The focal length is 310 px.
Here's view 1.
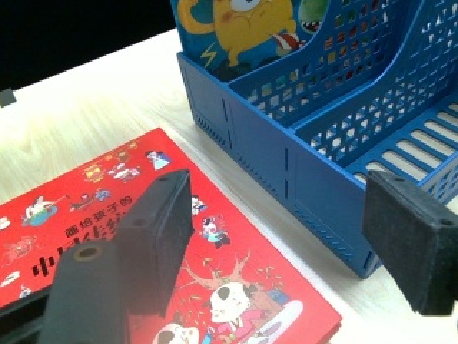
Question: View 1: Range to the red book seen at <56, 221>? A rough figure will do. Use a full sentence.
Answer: Relative to the camera, the red book seen at <56, 221> sits at a depth of 264 millimeters.

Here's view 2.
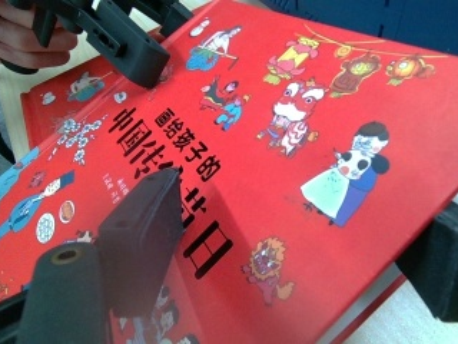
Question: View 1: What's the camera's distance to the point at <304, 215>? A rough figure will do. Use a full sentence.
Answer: The point at <304, 215> lies at roughly 250 millimeters from the camera.

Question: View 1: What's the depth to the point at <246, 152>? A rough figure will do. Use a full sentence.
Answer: Looking through the camera, the point at <246, 152> is about 286 millimeters away.

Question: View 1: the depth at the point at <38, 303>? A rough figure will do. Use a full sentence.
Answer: The estimated depth of the point at <38, 303> from the camera is 65 millimeters.

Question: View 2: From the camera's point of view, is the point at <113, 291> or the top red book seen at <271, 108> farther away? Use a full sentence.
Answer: When the top red book seen at <271, 108> and the point at <113, 291> are compared by camera distance, the farther is the top red book seen at <271, 108>.

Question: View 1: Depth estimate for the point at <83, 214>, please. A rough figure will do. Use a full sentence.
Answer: The point at <83, 214> lies at roughly 265 millimeters from the camera.

